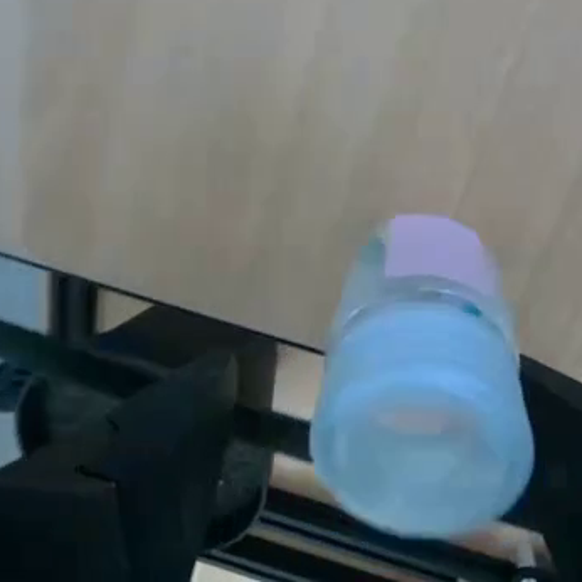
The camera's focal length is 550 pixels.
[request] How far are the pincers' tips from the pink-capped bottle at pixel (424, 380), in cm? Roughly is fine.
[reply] 4
